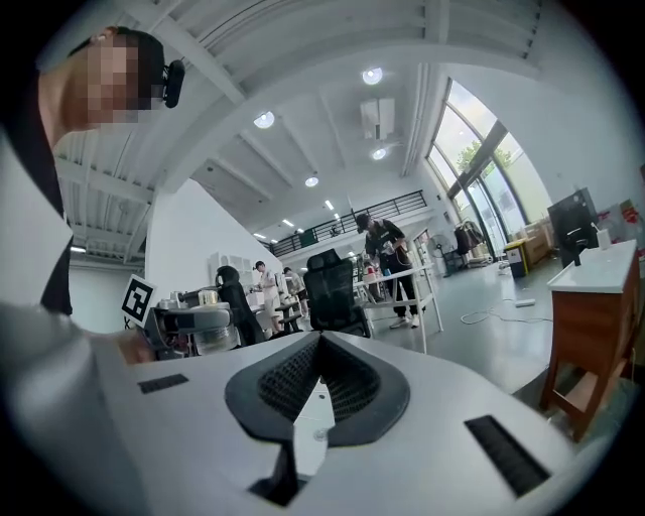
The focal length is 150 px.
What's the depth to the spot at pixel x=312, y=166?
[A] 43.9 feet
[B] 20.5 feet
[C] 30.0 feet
B

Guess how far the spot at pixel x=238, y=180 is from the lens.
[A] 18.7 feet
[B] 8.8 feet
A

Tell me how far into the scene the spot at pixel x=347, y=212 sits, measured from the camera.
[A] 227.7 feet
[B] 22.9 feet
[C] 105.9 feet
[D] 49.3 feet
B

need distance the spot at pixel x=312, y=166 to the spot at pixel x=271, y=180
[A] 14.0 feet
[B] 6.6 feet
B

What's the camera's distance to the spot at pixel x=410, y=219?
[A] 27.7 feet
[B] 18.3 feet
B

